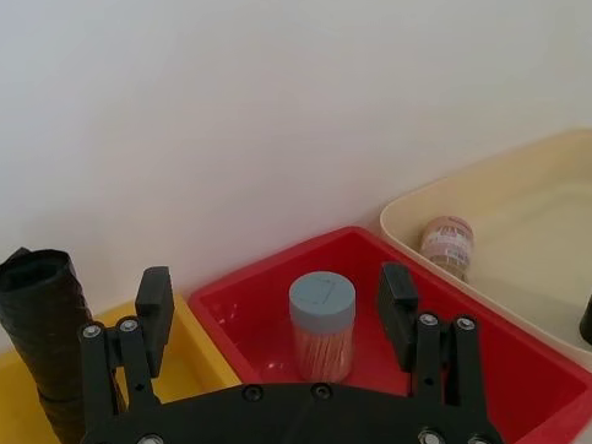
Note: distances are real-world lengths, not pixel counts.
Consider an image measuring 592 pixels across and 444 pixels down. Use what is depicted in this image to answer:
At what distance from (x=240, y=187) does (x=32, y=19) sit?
0.18 meters

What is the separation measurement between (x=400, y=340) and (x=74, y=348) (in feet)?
0.68

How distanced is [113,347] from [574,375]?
28.6 centimetres

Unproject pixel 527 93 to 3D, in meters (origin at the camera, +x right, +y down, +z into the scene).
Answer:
(0.250, -0.139, 0.545)

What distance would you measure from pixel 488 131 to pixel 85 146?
420 millimetres

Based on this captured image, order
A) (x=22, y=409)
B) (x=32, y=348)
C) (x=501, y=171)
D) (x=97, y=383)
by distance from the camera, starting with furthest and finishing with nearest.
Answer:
(x=501, y=171), (x=22, y=409), (x=32, y=348), (x=97, y=383)

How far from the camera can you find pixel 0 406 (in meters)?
0.34

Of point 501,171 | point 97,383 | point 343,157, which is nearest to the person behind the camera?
point 97,383

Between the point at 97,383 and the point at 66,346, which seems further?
the point at 66,346

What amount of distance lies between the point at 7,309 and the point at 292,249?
0.824 ft

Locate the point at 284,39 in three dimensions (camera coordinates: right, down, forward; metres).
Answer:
(-0.009, -0.137, 0.367)

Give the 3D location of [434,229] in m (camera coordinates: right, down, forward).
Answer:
(0.144, 0.009, 0.517)

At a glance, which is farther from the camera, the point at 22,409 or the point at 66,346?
the point at 22,409

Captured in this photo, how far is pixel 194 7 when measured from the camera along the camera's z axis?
1.050 feet

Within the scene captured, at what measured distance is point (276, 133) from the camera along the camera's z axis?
0.39m

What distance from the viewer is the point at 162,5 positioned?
1.010 feet

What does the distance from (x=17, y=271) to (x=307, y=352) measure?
215 mm

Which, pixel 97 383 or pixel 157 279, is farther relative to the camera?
pixel 157 279

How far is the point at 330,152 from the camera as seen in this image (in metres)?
0.43

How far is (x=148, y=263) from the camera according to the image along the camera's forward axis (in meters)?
0.37

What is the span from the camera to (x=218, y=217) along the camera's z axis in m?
0.39

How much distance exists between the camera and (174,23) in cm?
31.7

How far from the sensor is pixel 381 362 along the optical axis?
1.369 ft
